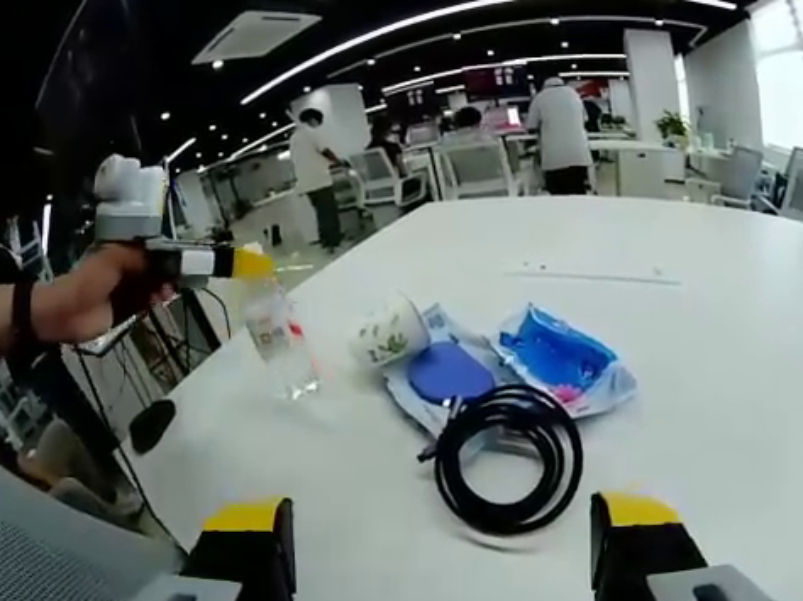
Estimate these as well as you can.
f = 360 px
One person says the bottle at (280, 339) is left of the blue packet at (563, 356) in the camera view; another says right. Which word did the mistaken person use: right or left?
right
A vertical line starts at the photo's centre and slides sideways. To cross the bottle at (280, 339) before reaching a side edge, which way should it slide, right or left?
left
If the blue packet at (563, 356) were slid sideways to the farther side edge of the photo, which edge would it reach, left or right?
left
